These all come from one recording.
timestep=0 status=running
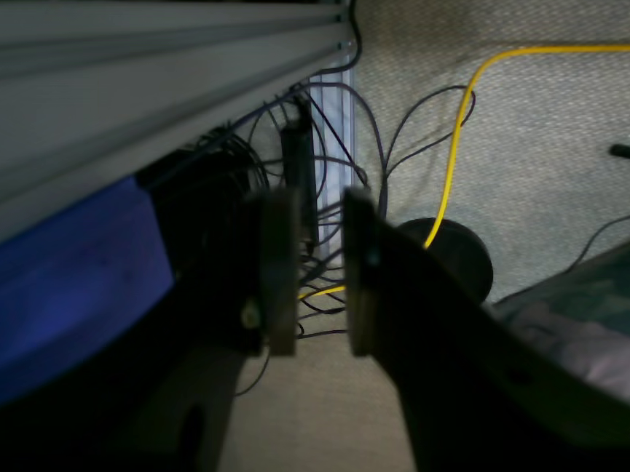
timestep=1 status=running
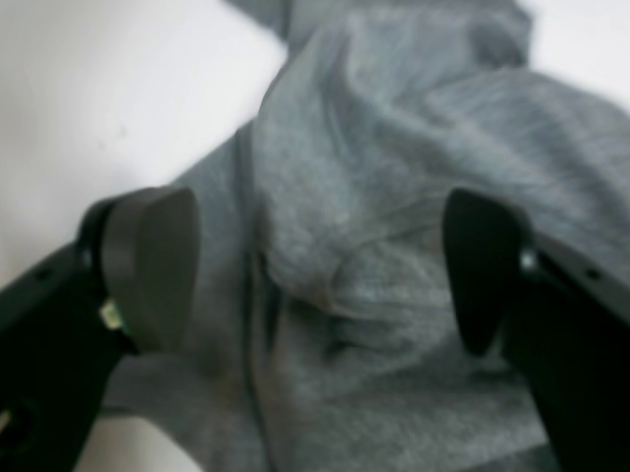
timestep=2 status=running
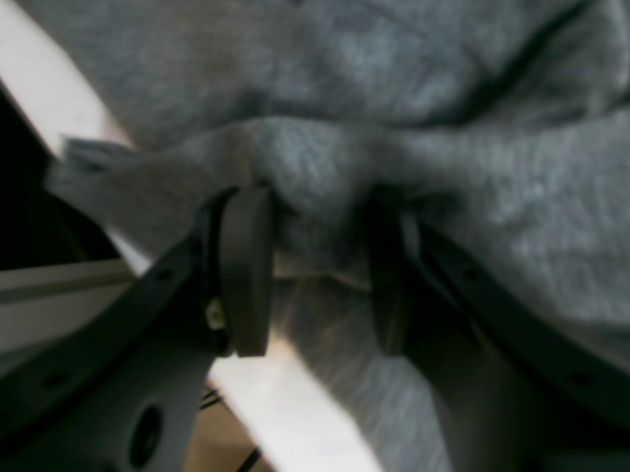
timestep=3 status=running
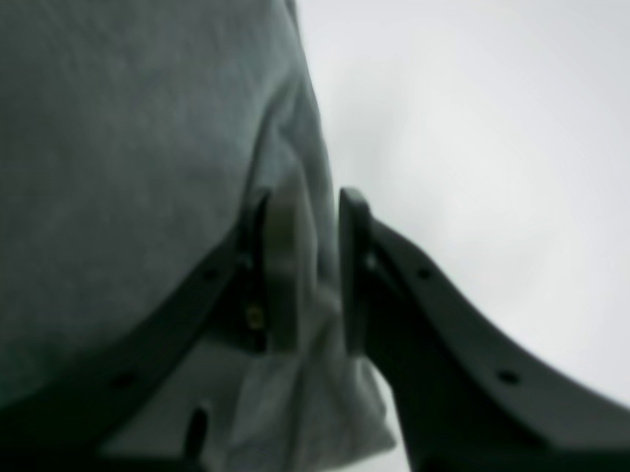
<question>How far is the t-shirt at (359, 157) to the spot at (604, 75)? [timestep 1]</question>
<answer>19.4 cm</answer>
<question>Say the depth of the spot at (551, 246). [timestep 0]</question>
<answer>66.9 cm</answer>
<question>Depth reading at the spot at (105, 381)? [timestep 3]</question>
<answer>5.7 cm</answer>
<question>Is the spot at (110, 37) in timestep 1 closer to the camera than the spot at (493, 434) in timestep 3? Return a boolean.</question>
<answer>false</answer>
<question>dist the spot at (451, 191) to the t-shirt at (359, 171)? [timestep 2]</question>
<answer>2.5 cm</answer>
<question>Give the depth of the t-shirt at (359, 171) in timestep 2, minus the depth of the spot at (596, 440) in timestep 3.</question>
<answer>6.3 cm</answer>
